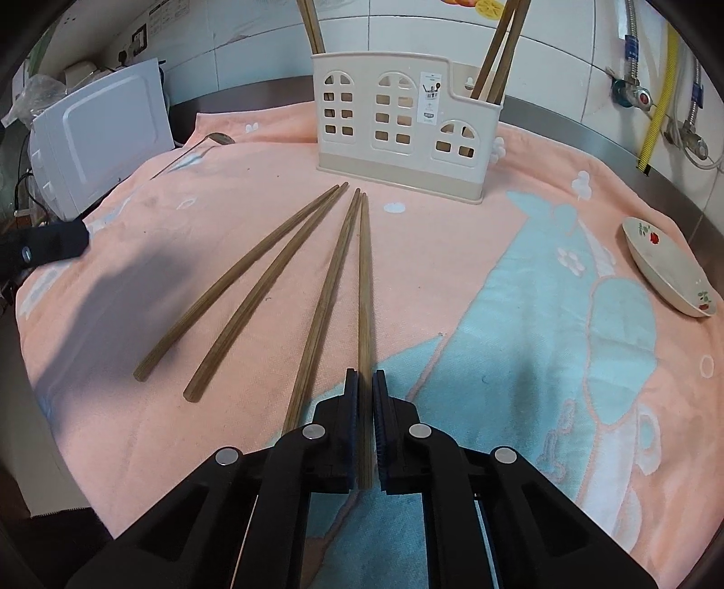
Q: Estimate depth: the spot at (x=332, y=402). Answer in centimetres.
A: 9.8 centimetres
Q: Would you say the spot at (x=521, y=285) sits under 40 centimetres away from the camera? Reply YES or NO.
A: YES
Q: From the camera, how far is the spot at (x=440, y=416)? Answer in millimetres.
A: 120 millimetres
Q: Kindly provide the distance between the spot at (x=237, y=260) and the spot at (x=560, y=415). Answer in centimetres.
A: 23.1 centimetres
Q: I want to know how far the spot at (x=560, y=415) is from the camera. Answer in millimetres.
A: 113 millimetres
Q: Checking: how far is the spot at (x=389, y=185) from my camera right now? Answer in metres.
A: 0.270 metres
